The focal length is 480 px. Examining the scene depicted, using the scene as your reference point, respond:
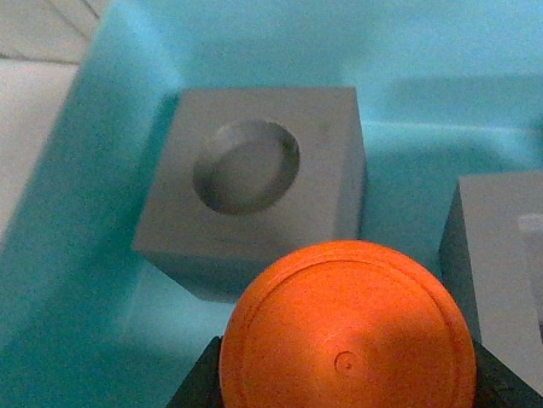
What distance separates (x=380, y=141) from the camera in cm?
29.1

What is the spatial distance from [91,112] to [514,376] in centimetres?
22.7

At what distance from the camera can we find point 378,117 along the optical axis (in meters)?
0.29

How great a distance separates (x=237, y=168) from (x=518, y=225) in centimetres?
11.8

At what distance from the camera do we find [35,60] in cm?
39.8

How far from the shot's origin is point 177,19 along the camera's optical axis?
260 mm

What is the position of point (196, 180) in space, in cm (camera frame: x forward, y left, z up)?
(21.7, 3.4, 1.0)

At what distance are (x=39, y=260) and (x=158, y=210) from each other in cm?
5.9

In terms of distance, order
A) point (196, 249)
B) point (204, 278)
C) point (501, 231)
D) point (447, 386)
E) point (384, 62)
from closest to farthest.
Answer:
point (447, 386), point (501, 231), point (196, 249), point (204, 278), point (384, 62)

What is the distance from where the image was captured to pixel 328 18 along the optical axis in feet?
0.78

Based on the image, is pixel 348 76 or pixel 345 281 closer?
pixel 345 281

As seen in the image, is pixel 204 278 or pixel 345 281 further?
pixel 204 278

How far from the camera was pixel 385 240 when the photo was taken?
263 mm

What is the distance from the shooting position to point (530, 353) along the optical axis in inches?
5.98

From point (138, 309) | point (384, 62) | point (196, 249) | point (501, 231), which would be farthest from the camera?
point (138, 309)

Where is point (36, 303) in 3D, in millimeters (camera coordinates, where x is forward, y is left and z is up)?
(213, 105, -45)

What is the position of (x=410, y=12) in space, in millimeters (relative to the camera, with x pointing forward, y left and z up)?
(223, -64, 87)

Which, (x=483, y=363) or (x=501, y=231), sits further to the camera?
(x=501, y=231)

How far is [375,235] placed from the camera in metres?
0.27

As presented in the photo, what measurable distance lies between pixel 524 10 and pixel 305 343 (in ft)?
0.63

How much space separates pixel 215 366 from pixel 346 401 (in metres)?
0.02

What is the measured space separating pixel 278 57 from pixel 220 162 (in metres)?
0.08

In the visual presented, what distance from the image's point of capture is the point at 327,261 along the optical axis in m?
0.09
